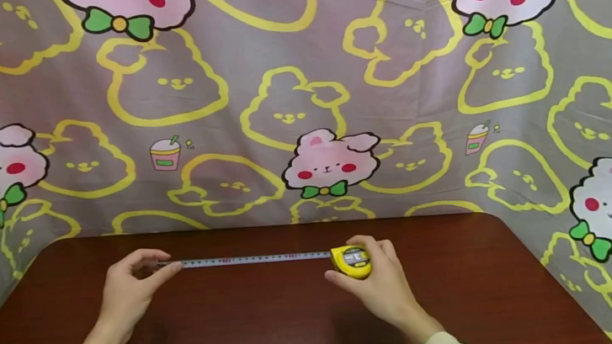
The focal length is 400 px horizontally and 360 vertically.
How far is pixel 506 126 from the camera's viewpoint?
2.656ft

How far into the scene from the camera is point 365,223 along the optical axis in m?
0.924

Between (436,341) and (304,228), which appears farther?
(304,228)

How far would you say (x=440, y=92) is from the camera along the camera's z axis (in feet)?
2.323

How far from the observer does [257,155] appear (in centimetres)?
76.2

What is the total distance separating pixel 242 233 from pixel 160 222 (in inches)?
6.93

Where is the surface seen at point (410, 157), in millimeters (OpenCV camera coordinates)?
(207, -33, 797)

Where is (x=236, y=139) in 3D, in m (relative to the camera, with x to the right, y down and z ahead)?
(-0.130, -0.068, 0.734)

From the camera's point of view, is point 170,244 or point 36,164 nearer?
point 36,164

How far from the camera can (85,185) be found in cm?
77.6

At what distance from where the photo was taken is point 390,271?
0.584 metres

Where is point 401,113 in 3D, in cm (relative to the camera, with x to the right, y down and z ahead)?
(17.5, -11.9, 72.0)

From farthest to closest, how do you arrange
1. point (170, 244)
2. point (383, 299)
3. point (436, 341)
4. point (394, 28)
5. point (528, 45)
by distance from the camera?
point (170, 244) → point (528, 45) → point (394, 28) → point (383, 299) → point (436, 341)

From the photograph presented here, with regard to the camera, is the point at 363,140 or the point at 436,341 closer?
the point at 436,341

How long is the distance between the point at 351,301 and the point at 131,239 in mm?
491

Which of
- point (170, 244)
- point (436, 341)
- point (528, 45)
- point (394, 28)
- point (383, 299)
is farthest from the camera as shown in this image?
point (170, 244)

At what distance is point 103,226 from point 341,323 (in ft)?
1.752

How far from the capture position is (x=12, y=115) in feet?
2.187

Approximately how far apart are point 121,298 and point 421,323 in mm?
384

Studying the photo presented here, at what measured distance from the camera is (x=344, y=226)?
91.4cm

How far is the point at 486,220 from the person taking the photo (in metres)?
0.961

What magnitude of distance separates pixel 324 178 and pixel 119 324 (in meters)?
0.445

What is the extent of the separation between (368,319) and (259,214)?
0.312m
